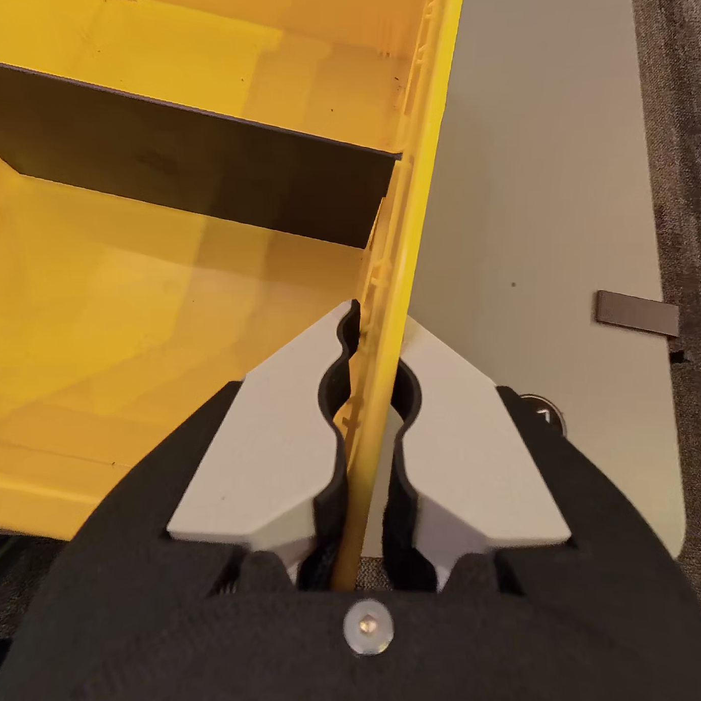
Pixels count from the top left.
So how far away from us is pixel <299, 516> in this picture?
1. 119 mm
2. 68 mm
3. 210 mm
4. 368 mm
2

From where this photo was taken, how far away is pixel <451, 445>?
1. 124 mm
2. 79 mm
2

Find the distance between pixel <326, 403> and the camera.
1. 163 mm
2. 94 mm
2

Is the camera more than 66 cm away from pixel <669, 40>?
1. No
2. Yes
2

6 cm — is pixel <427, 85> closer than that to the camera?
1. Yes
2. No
2

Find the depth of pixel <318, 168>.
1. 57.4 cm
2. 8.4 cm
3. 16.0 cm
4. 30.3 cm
3

